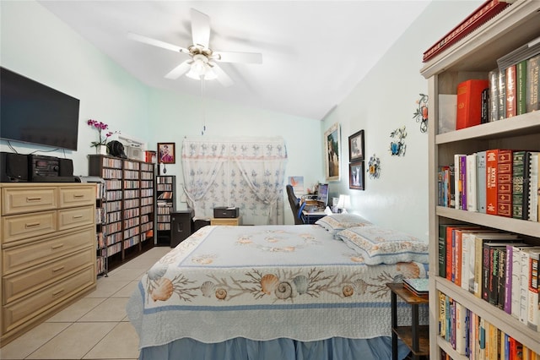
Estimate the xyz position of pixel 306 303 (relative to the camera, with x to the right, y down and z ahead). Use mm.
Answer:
(229, 770, 1522)

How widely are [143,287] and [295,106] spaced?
3698 mm

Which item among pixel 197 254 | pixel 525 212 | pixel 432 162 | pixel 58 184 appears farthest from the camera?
pixel 58 184

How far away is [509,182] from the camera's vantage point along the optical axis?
81 cm

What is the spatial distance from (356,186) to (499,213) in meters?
2.34

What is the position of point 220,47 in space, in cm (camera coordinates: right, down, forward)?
(-59, -157, 290)

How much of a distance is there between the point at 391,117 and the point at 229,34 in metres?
1.84

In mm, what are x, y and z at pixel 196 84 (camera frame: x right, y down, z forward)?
(-1305, -1678, 4324)

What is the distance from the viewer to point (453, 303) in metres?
1.05

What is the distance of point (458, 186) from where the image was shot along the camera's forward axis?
999mm

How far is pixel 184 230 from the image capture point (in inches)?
178

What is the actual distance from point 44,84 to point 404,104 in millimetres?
3543

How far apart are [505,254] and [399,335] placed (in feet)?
2.76

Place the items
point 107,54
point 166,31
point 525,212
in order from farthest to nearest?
point 107,54
point 166,31
point 525,212

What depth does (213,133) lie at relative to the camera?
16.1 feet

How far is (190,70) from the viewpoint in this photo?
9.16 feet

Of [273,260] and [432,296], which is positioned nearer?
[432,296]

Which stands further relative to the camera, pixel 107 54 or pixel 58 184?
pixel 107 54

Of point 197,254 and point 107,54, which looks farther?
point 107,54

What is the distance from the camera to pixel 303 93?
3.76 m

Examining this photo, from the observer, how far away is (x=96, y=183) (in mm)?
2807

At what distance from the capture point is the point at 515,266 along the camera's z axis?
2.60ft

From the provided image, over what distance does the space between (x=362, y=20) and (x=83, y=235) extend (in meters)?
3.37
